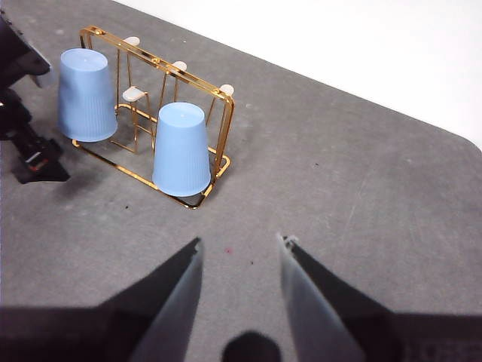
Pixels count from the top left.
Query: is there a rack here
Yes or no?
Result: Yes.
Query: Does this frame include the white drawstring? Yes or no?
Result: No.
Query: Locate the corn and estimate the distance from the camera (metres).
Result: I can't find the corn in this picture.
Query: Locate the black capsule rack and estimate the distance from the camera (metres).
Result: I can't answer that: there isn't a black capsule rack in the photo.
